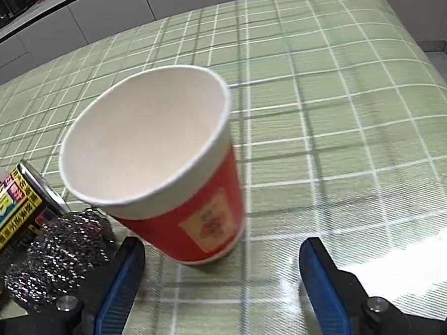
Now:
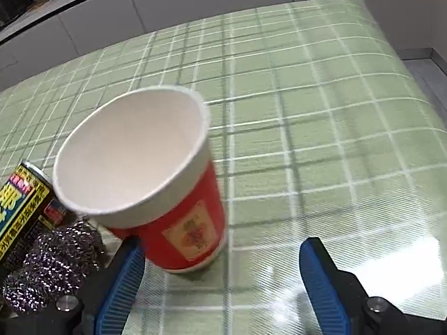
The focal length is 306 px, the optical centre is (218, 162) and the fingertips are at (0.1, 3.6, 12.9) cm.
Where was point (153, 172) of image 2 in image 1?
[170, 157]
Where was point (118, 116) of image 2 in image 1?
[131, 96]
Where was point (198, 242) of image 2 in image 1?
[215, 232]
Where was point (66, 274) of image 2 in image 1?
[71, 263]
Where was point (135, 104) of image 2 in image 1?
[151, 84]
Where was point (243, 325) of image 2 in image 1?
[261, 320]
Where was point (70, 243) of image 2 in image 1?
[76, 230]
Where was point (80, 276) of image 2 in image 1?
[86, 266]
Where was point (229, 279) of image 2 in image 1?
[247, 271]
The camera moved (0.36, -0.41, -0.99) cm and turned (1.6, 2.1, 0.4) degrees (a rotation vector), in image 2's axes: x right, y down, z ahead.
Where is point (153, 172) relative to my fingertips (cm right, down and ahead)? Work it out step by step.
Same point in image 1: (170, 157)
Lens distortion: small
With the camera's turn undone = (170, 157) rotated by (-1.6, -2.1, -0.4) degrees = (158, 166)
Disparity in y = 166 − 172 = -6 px, too small to triangulate
Depth ≈ 13.9 cm
Right of the camera = (x − centre x) × depth ÷ focal length = (153 − 218) × 13.9 ÷ 306 = -3.0 cm
Down from the camera = (y − centre y) × depth ÷ focal length = (172 − 162) × 13.9 ÷ 306 = 0.5 cm
Offset = (right, down, depth) − fingertips = (-3.0, 0.5, 13.9) − (0.1, 3.6, 12.9) = (-3.1, -3.1, 1.0) cm
Would the fingertips close on that exact spot? no
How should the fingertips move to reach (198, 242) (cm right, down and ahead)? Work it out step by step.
Same point in image 1: (215, 232)
Lens distortion: small
With the camera's turn undone = (215, 232) rotated by (-1.6, -2.1, -0.4) degrees = (204, 241)
Disparity in x = 204 − 198 = 6 px, too small to triangulate
Depth ≈ 13.9 cm
Right of the camera = (x − centre x) × depth ÷ focal length = (198 − 218) × 13.9 ÷ 306 = -0.9 cm
Down from the camera = (y − centre y) × depth ÷ focal length = (242 − 162) × 13.9 ÷ 306 = 3.6 cm
Offset = (right, down, depth) − fingertips = (-0.9, 3.6, 13.9) − (0.1, 3.6, 12.9) = (-1.0, 0.0, 1.0) cm
Would the fingertips close on that exact spot? maybe
